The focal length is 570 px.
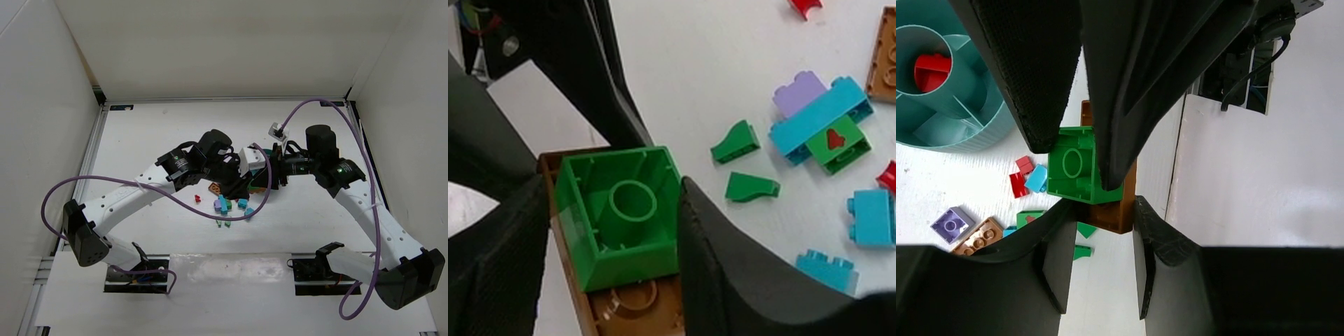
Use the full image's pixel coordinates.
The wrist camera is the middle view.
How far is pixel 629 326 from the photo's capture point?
0.497ft

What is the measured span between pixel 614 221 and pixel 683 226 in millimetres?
33

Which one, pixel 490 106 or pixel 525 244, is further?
pixel 490 106

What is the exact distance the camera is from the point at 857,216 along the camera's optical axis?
13.55 inches

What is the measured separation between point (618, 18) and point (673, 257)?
38.0 centimetres

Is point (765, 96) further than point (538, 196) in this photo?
Yes

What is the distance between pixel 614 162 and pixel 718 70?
29.5 centimetres

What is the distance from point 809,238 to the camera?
0.384 m

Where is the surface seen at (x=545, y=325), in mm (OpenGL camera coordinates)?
(-100, -124, -452)

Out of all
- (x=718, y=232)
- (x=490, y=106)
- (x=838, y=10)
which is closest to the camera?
(x=718, y=232)

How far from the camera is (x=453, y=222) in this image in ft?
1.711

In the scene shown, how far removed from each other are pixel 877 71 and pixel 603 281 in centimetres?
29.3

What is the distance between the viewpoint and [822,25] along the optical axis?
0.412 m

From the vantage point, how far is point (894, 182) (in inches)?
14.02

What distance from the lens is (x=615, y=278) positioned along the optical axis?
0.495 ft

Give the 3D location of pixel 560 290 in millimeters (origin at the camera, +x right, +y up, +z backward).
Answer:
(-89, -97, -454)

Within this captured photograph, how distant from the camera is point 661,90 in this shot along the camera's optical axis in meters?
0.459
